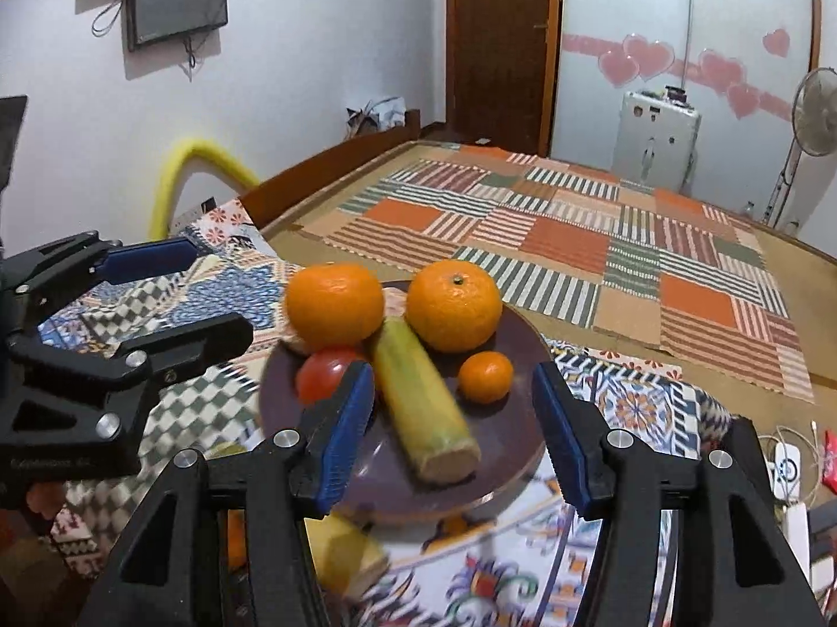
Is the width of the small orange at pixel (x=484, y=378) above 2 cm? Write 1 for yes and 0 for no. 1
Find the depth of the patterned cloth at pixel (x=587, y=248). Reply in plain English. 72.8 cm, roughly.
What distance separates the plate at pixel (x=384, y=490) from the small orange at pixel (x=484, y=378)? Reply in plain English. approx 8.7 cm
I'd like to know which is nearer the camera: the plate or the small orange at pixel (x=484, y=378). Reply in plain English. The plate is closer to the camera.
